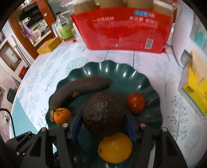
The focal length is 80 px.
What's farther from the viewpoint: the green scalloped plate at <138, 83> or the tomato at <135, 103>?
the green scalloped plate
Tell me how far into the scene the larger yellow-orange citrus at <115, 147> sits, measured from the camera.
approx. 7.8 centimetres
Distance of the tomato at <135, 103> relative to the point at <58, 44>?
approx. 50.5 centimetres
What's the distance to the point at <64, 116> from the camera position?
approx. 12.7 centimetres
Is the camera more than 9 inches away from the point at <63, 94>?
no
